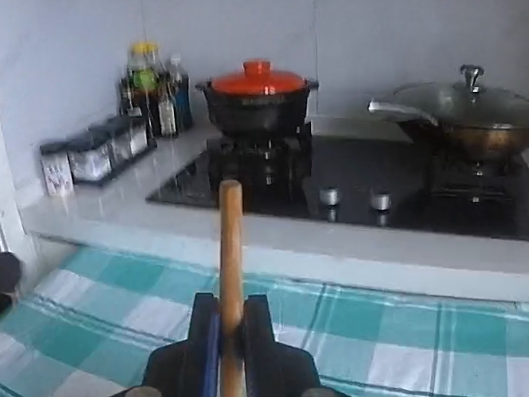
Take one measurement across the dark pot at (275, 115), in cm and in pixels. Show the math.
Real size ≈ 19.8 cm
Edges: (208, 109), (307, 108)
Size in the image = sqrt((307 - 208)^2 + (109 - 108)^2) = 99 px
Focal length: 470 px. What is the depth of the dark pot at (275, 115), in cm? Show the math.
Depth = focal length * real size / size in the image = 470 * 19.8 / 99 = 94.0 cm
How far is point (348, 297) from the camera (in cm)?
64.7
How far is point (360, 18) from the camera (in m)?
1.06
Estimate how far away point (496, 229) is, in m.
0.67
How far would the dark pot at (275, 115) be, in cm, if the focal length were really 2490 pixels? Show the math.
Depth = focal length * real size / size in the image = 2490 * 19.8 / 99 = 498.0 cm
